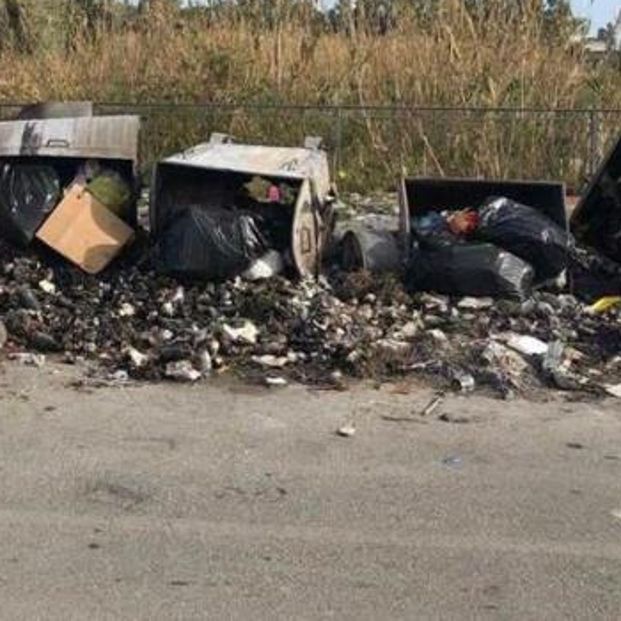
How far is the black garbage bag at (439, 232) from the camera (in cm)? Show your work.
Endpoints: (411, 239), (461, 239)
True size ≈ 36.3 cm
Size in the image = 461 − 411 = 50 px
Focal length ≈ 1110 px
Depth = focal length × true size / size in the image = 1110 × 36.3 / 50 = 805.9 cm
